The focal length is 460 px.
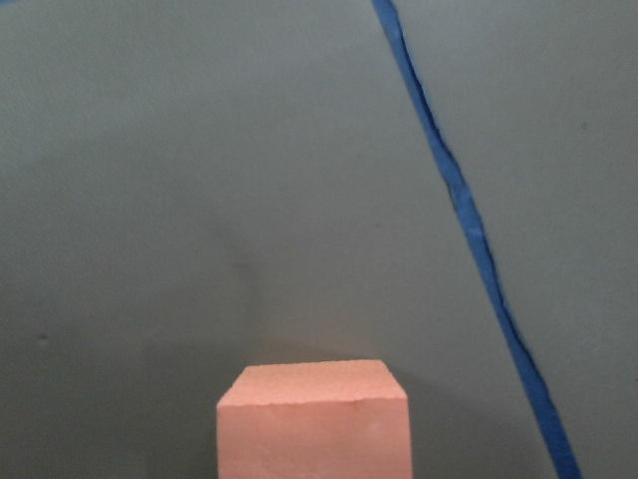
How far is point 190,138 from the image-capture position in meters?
0.212

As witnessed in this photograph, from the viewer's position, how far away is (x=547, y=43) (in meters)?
0.214

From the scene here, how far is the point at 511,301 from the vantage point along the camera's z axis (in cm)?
20.7

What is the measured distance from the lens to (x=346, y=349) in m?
0.206

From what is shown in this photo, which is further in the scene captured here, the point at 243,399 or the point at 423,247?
the point at 423,247

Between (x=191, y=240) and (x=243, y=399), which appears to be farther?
(x=191, y=240)

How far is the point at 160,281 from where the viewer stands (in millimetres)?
208

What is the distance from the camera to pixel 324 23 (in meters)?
0.215

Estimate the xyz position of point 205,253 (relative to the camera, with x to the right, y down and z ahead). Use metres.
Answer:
(-0.051, 0.005, 0.209)

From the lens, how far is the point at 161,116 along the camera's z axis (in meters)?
0.213

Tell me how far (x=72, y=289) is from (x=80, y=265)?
0.011 m

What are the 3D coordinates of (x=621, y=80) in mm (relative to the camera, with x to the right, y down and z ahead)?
(139, -75, 213)

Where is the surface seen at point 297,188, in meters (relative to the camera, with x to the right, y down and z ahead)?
(-0.010, -0.025, 0.211)

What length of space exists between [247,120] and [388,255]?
8.9 cm

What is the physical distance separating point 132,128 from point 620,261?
0.230 m

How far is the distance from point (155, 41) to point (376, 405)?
18.6 centimetres

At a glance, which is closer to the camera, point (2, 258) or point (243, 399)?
point (243, 399)

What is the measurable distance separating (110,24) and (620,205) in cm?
24.9

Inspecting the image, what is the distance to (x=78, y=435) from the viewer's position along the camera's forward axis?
0.671 ft

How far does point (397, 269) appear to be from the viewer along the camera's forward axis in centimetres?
20.8

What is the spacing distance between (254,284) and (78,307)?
0.080 metres
